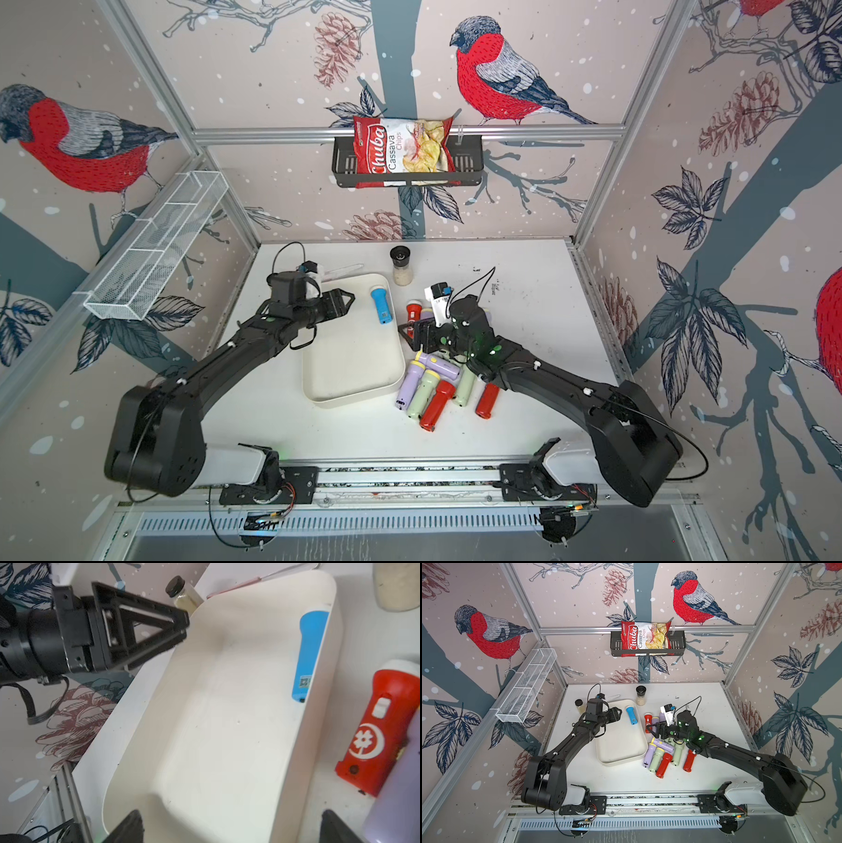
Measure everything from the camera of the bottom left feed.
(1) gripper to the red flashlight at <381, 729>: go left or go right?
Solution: Right
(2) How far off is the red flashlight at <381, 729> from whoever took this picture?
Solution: ~21 centimetres
